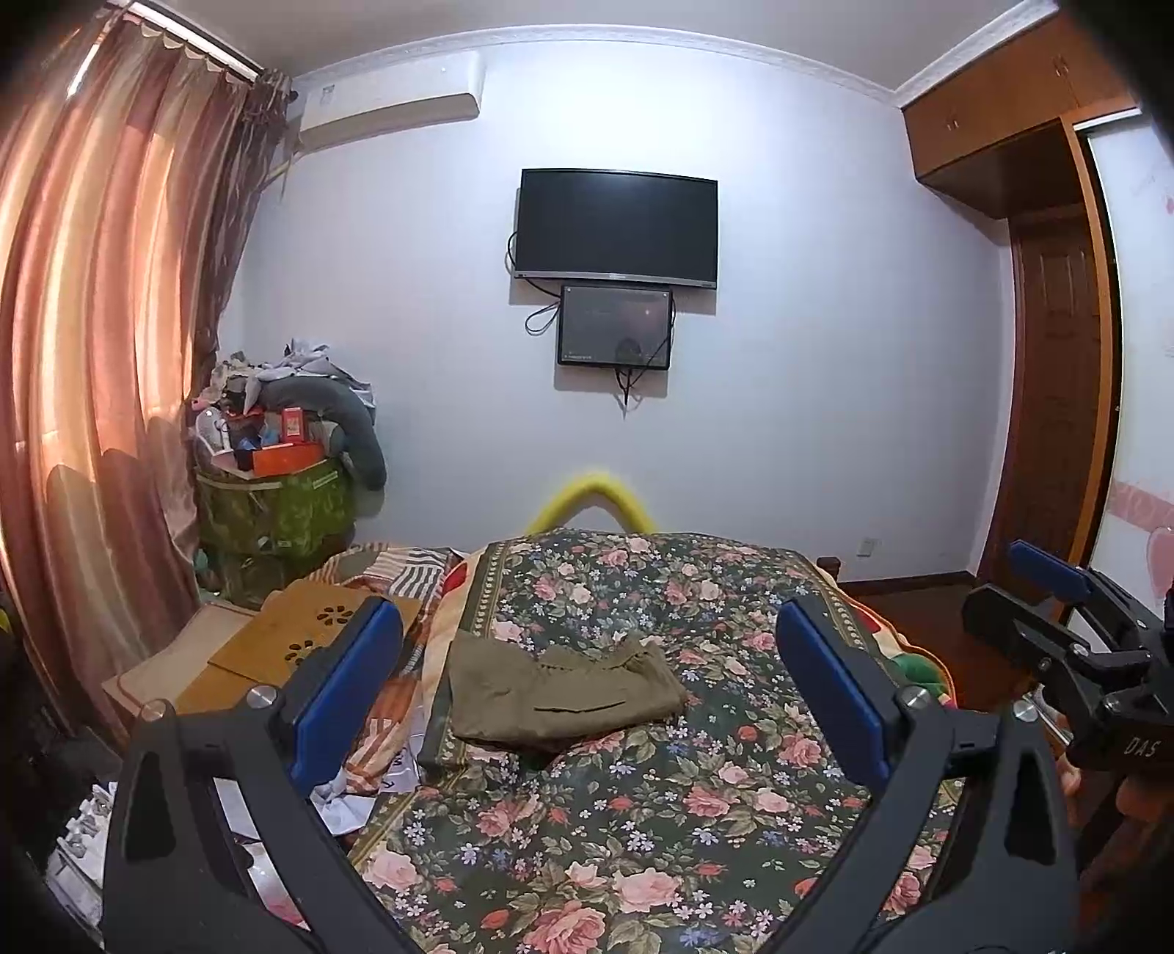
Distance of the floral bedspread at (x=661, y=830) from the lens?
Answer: Roughly 31.6 centimeters
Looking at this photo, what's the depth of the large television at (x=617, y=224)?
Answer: Roughly 143.9 centimeters
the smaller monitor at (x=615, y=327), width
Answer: Roughly 40.6 centimeters
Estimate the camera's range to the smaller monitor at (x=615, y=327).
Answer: Roughly 152.4 centimeters
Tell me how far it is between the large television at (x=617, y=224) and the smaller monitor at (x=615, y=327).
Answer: Roughly 38.7 centimeters
